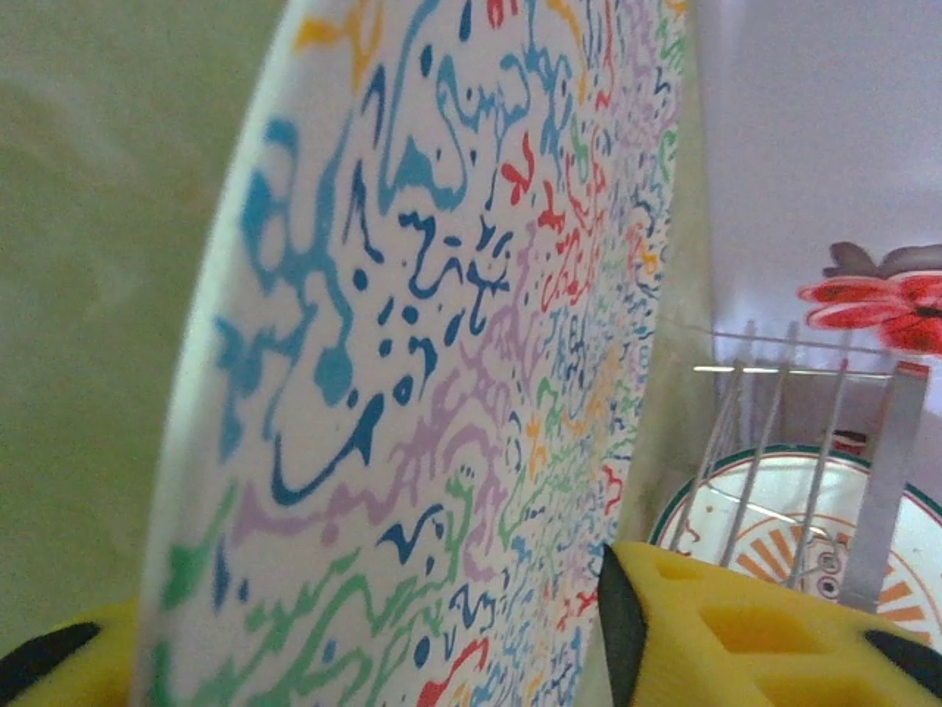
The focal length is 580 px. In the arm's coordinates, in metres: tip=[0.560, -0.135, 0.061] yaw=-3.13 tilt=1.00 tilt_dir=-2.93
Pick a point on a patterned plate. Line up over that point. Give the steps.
Patterned plate: at (767, 541)
Going straight down, the gripper lands at: (437, 516)
Gap right in the image ~ 0.241 m
Gap up in the image ~ -0.142 m
Image right, in the arm's axes = (cos(yaw), sin(yaw)) = (cos(-3.13), sin(-3.13)) = (-1.000, -0.012)
Image up, in the arm's axes = (-sin(yaw), cos(yaw)) = (0.012, -1.000)
Move = gap right * image right + gap up * image up = 0.241 * (-1.000, -0.012) + (-0.142) * (0.012, -1.000) = (-0.243, 0.139) m
Goal = tip + move = (0.560, -0.135) + (-0.243, 0.139) = (0.317, 0.004) m
Length of the move = sqrt((-0.243)**2 + 0.139**2) = 0.280 m
Lined up already (within 0.02 m)? 0.280 >= 0.02, so no
